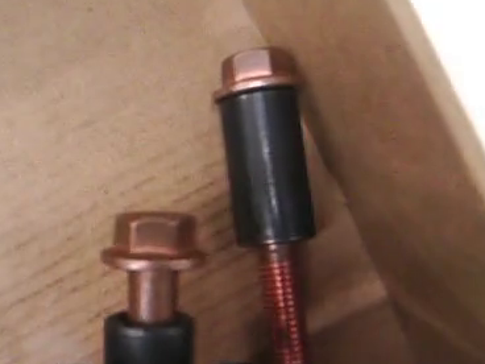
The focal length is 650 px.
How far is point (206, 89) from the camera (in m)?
0.161
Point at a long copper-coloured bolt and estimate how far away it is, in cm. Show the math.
Pixel: (257, 94)
Edge pixels: (233, 217), (311, 207)
Apparent size = √((311 - 233)² + (217 - 207)²) = 79 px
Physical size ≈ 1.8 cm
Depth = focal length · physical size / apparent size = 650 · 1.8 / 79 = 14.8 cm
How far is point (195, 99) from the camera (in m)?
0.160
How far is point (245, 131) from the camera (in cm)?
14.8
